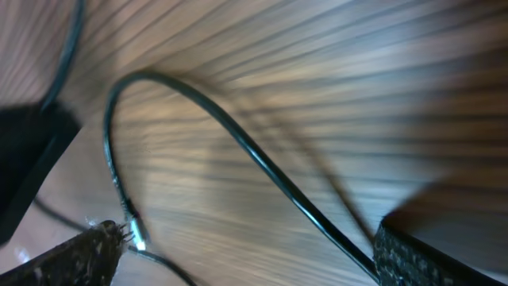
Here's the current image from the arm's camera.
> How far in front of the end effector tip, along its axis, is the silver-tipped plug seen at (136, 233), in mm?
The silver-tipped plug seen at (136, 233) is 92 millimetres ahead.
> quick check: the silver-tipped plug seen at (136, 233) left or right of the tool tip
Easy: left.
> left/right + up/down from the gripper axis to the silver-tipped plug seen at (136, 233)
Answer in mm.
Aligning the claw with the silver-tipped plug seen at (136, 233) in the end effector's frame takes 98 millimetres to the left and 89 millimetres down.
